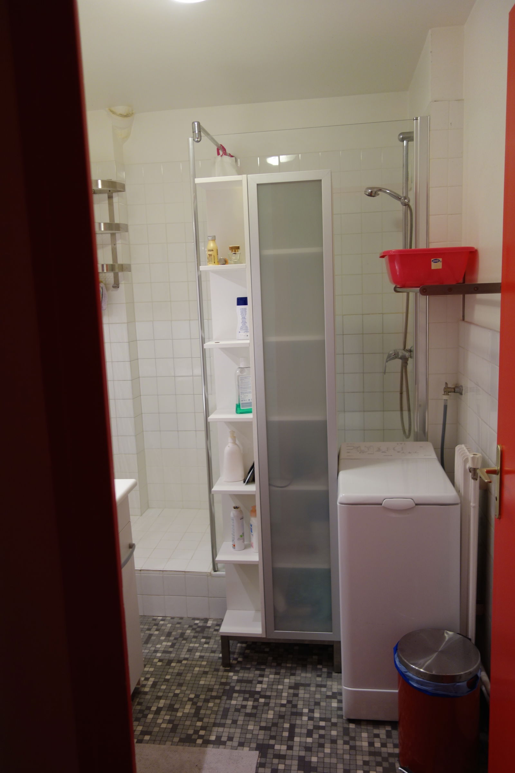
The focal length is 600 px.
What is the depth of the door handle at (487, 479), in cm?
149.1
